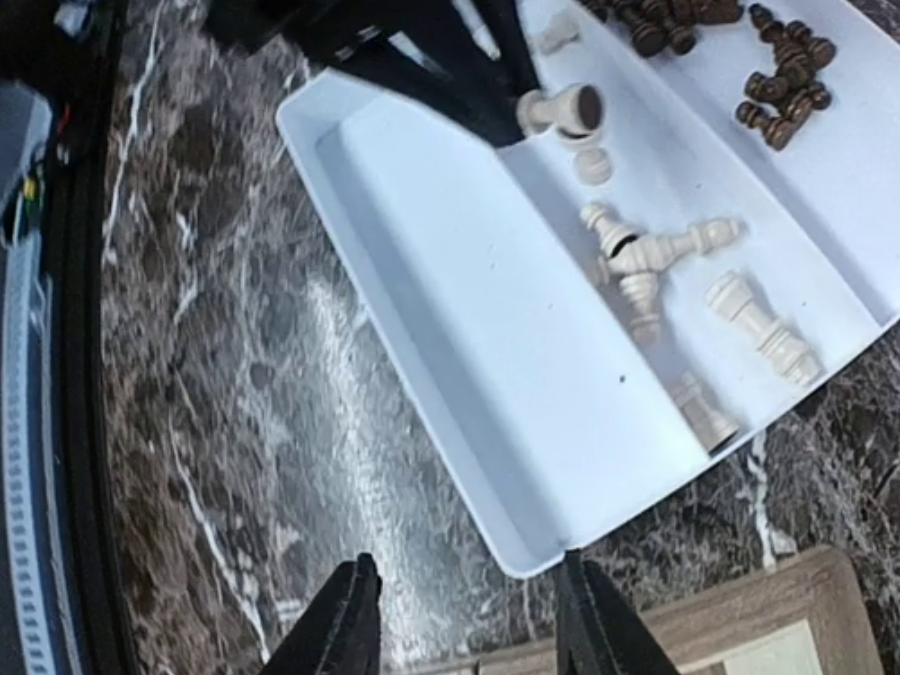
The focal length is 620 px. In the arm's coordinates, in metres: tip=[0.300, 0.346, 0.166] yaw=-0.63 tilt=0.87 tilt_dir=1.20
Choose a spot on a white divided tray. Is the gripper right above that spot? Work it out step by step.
White divided tray: at (557, 428)
Going straight down, the gripper lands at: (581, 542)
Gap right in the picture ≈ -0.008 m
Gap up in the picture ≈ 0.048 m
Picture right, in the arm's axes = (cos(yaw), sin(yaw)) = (cos(-0.63), sin(-0.63)) = (0.808, -0.589)
Picture up, in the arm's axes = (-sin(yaw), cos(yaw)) = (0.589, 0.808)
Move = gap right × picture right + gap up × picture up = -0.008 × (0.808, -0.589) + 0.048 × (0.589, 0.808) = (0.022, 0.043) m
New position = tip + move = (0.300, 0.346) + (0.022, 0.043) = (0.322, 0.389) m
Length of the move = √(0.022² + 0.043²) = 0.048 m
Lined up (within 0.02 m)? 0.048 ≥ 0.02, so no
